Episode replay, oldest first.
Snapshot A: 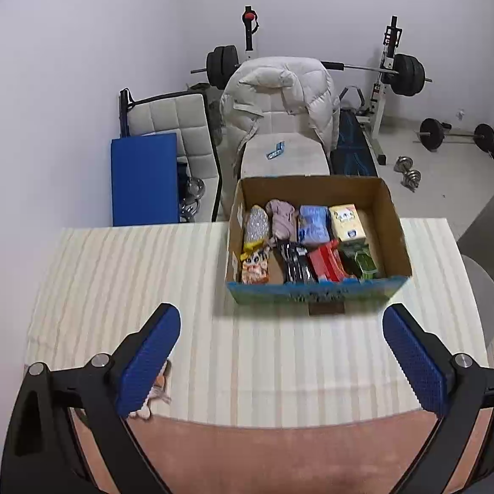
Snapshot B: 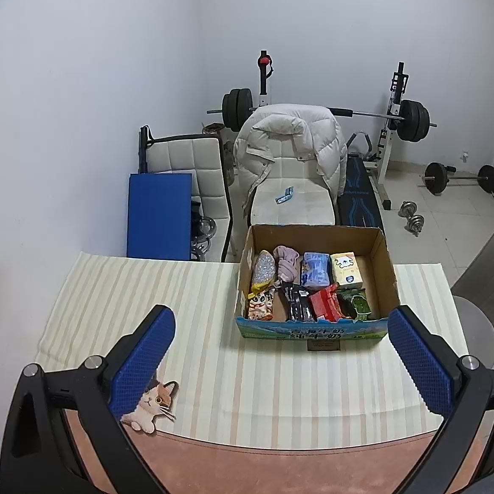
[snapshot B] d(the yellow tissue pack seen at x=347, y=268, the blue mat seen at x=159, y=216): 81.4 centimeters.
